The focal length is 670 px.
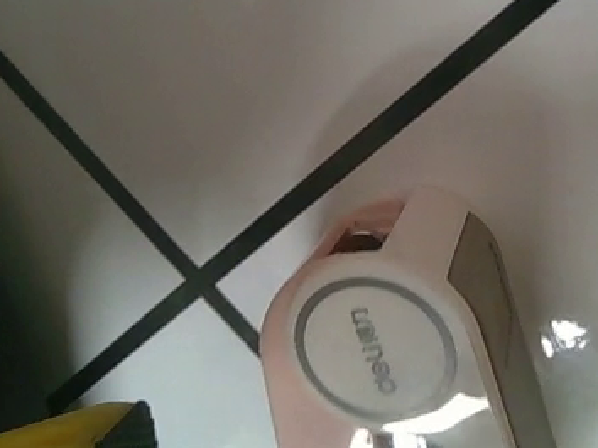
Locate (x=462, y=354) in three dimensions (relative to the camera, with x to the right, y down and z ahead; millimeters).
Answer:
(20, 16, 82)

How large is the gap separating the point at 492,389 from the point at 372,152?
0.129 ft

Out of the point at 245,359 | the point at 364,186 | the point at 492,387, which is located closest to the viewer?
the point at 492,387

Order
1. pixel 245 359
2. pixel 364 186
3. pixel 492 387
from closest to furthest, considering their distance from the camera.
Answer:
pixel 492 387, pixel 364 186, pixel 245 359

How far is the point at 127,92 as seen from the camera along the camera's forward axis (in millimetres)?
112

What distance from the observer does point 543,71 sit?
89mm

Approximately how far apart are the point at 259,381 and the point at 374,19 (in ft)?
0.23

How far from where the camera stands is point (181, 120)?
0.11m

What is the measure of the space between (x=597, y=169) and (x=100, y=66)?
0.08 meters

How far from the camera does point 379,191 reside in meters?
0.10

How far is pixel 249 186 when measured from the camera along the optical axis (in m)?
0.11

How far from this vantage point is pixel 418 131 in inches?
3.88

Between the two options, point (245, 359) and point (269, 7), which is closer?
point (269, 7)

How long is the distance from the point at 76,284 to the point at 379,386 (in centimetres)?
6.9

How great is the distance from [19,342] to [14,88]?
0.171ft

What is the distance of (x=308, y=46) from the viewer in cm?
9.9

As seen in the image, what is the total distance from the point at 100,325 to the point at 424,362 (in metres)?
0.07

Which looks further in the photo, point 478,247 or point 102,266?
point 102,266

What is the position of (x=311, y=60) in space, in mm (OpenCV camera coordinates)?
(2, -25, 100)

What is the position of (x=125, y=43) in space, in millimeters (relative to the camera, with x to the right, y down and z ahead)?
(-28, -29, 109)

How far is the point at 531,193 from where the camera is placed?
0.10m

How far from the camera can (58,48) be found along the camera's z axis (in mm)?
113

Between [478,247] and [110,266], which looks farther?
[110,266]
